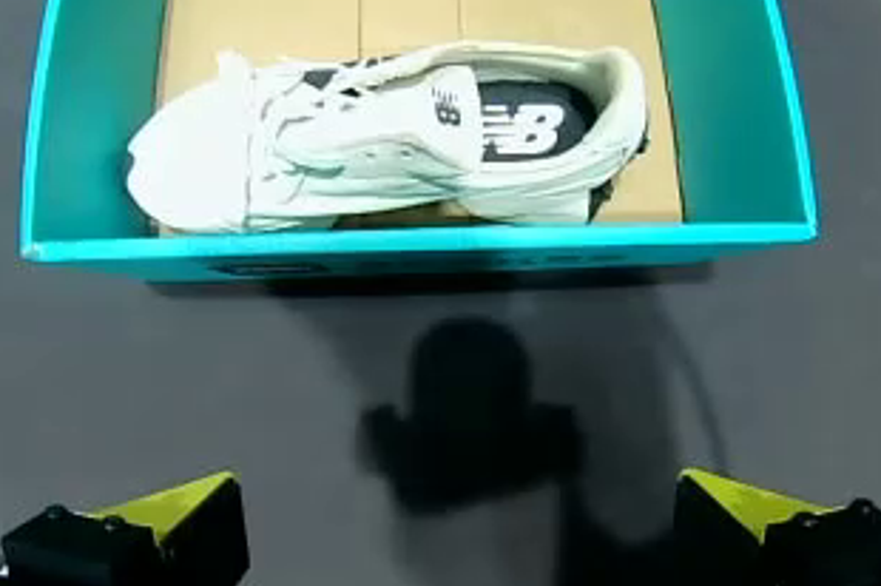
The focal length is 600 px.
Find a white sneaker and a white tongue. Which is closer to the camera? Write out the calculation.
White sneaker: pixel (512, 132), depth ≈ 33.3 cm
White tongue: pixel (430, 112), depth ≈ 28.5 cm
Comparison: 28.5 < 33.3
Closer to the camera: white tongue
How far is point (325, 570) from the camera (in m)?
0.35
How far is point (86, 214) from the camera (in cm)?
27.2
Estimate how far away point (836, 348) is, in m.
0.39
